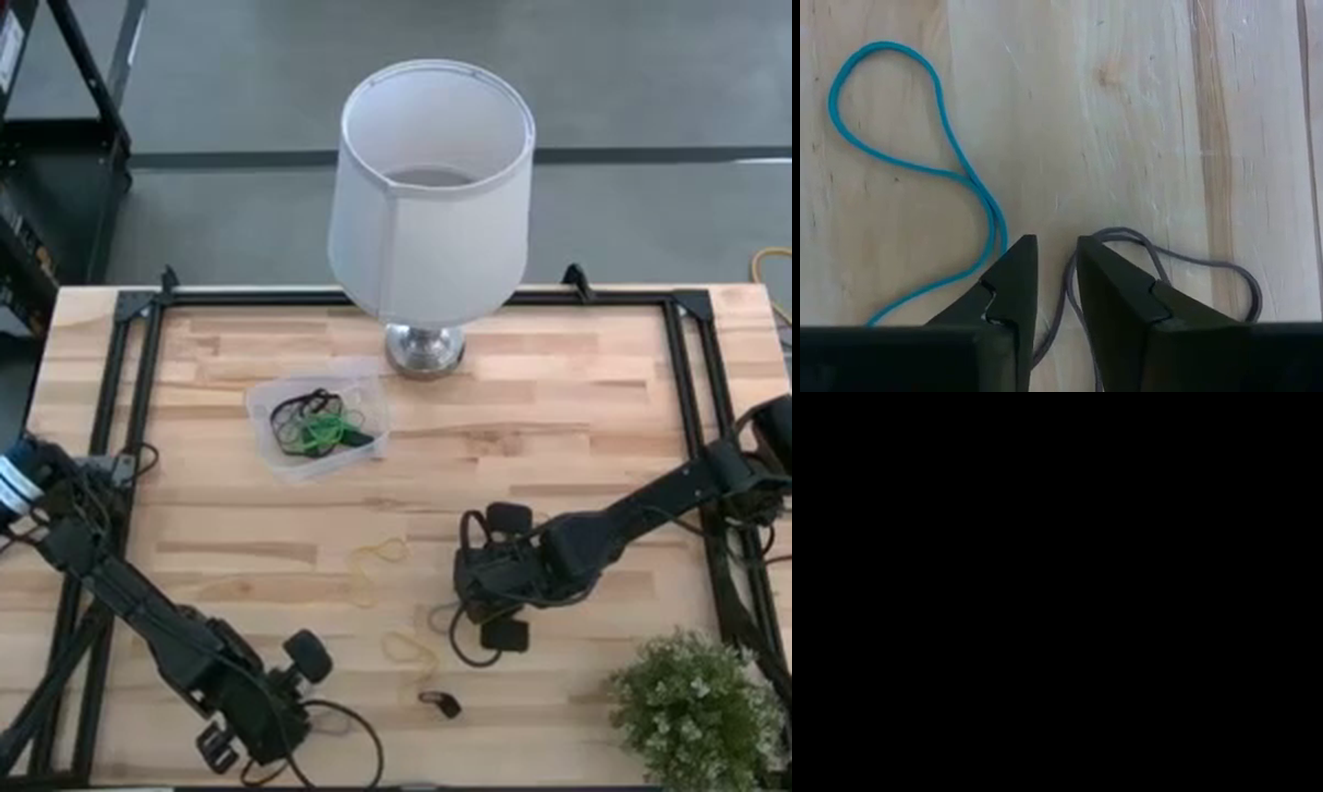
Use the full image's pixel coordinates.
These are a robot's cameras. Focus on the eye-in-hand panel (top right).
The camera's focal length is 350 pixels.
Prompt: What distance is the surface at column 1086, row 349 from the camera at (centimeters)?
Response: Approx. 12.8 cm

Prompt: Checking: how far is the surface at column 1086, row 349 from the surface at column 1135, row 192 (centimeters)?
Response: Approx. 5.9 cm

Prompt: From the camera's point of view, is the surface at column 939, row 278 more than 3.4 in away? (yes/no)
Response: Yes

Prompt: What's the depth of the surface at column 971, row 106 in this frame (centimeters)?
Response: Approx. 12.0 cm

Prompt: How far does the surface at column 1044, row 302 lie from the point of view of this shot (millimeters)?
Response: Approx. 125 mm

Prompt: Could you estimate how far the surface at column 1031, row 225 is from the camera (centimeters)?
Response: Approx. 12.4 cm

